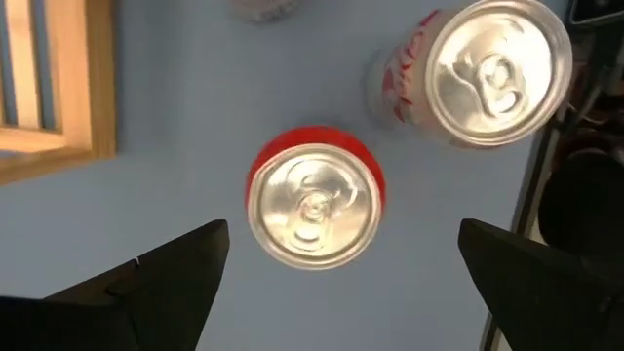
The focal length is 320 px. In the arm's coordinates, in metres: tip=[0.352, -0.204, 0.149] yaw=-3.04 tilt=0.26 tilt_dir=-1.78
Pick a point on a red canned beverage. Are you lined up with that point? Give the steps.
Red canned beverage: at (315, 193)
Spot straight below the gripper: (332, 215)
Error right in the image ~ -0.008 m
Error up in the image ~ 0.010 m
Image right, in the arm's axes = (cos(yaw), sin(yaw)) = (cos(-3.04), sin(-3.04)) = (-0.995, -0.101)
Image up, in the arm's axes = (-sin(yaw), cos(yaw)) = (0.101, -0.995)
Move = error right * image right + error up * image up = -0.008 * (-0.995, -0.101) + 0.010 * (0.101, -0.995) = (0.009, -0.009) m
Target = tip + move = (0.352, -0.204) + (0.009, -0.009) = (0.361, -0.213) m
Distance to move = sqrt(0.009**2 + (-0.009)**2) = 0.013 m
Lined up (within 0.02 m)? 0.013 < 0.02, so yes
